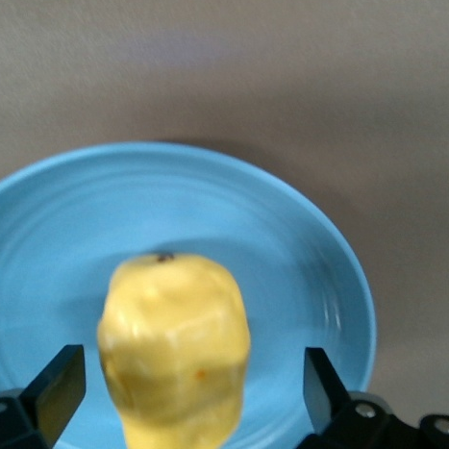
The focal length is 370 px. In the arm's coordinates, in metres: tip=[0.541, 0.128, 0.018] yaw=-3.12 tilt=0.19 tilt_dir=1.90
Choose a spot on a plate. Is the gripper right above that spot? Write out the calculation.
Plate: pixel (28, 248)
Going straight down, the gripper lands at: (198, 355)
Offset right in the image ~ -0.073 m
Offset up in the image ~ 0.047 m
Image right, in the arm's axes = (cos(yaw), sin(yaw)) = (cos(-3.12), sin(-3.12)) = (-1.000, -0.022)
Image up, in the arm's axes = (-sin(yaw), cos(yaw)) = (0.022, -1.000)
Move = offset right * image right + offset up * image up = -0.073 * (-1.000, -0.022) + 0.047 * (0.022, -1.000) = (0.074, -0.045) m
Goal = tip + move = (0.541, 0.128) + (0.074, -0.045) = (0.615, 0.083) m
Length of the move = sqrt(0.074**2 + (-0.045)**2) = 0.087 m
Lined up (within 0.02 m)? 0.087 >= 0.02, so no
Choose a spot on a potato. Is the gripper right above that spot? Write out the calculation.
Potato: pixel (173, 349)
Going straight down, the gripper lands at: (198, 355)
Offset right in the image ~ -0.009 m
Offset up in the image ~ 0.023 m
Image right, in the arm's axes = (cos(yaw), sin(yaw)) = (cos(-3.12), sin(-3.12)) = (-1.000, -0.022)
Image up, in the arm's axes = (-sin(yaw), cos(yaw)) = (0.022, -1.000)
Move = offset right * image right + offset up * image up = -0.009 * (-1.000, -0.022) + 0.023 * (0.022, -1.000) = (0.010, -0.023) m
Goal = tip + move = (0.541, 0.128) + (0.010, -0.023) = (0.551, 0.105) m
Length of the move = sqrt(0.010**2 + (-0.023)**2) = 0.025 m
Lined up (within 0.02 m)? 0.025 >= 0.02, so no
